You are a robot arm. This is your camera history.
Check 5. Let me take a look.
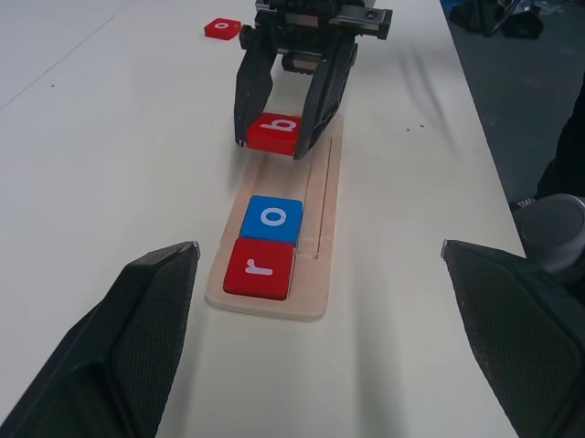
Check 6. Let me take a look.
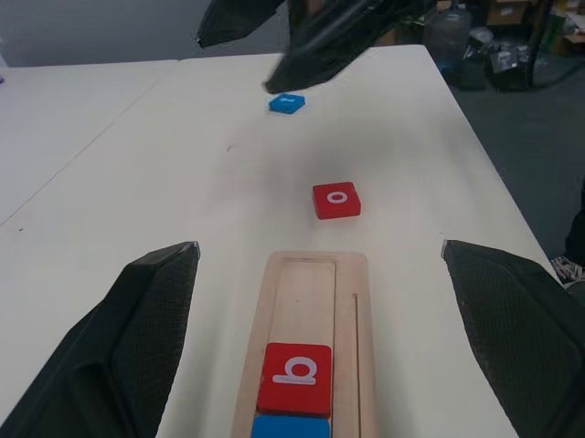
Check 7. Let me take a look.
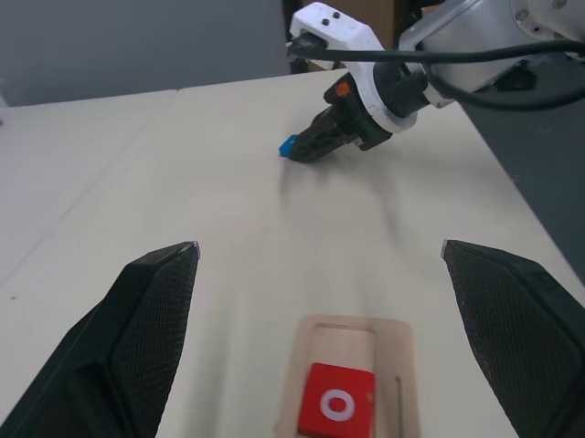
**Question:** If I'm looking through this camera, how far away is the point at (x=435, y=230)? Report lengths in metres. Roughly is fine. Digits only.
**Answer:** 0.25

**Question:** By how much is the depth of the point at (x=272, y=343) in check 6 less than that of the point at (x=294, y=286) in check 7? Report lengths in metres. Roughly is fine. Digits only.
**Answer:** 0.06

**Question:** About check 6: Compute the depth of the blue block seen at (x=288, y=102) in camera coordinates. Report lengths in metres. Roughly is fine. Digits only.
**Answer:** 0.40

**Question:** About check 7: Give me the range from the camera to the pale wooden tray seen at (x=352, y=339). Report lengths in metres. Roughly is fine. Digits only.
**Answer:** 0.19

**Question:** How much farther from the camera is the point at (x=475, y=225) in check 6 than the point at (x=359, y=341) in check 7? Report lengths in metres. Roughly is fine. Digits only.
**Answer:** 0.05

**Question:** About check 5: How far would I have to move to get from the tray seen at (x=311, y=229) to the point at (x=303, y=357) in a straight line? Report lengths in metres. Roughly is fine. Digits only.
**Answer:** 0.07

